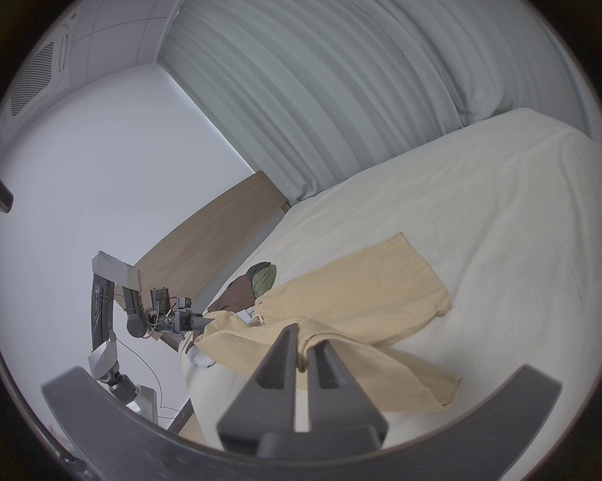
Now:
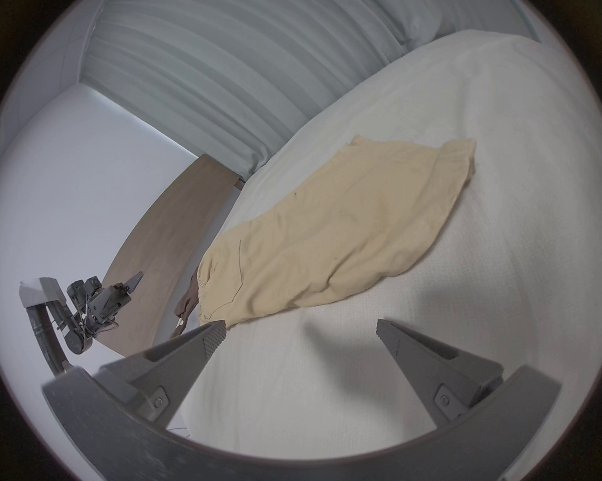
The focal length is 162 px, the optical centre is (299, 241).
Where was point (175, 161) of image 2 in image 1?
[231, 169]
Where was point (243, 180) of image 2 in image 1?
[289, 204]
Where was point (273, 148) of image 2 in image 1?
[324, 184]
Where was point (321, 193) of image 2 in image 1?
[362, 276]
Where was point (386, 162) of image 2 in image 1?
[409, 275]
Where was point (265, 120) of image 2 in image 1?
[323, 159]
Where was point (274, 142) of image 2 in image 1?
[326, 180]
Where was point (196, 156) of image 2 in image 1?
[253, 170]
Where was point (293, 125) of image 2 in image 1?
[346, 169]
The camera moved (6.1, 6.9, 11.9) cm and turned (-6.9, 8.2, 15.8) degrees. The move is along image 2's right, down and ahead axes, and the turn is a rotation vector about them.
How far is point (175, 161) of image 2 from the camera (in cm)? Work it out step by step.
Same point in image 1: (231, 169)
Lens distortion: too large to triangulate
Estimated depth ~ 102.6 cm
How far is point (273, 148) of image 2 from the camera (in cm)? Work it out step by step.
Same point in image 1: (324, 184)
Lens distortion: too large to triangulate
Estimated depth ~ 111.1 cm
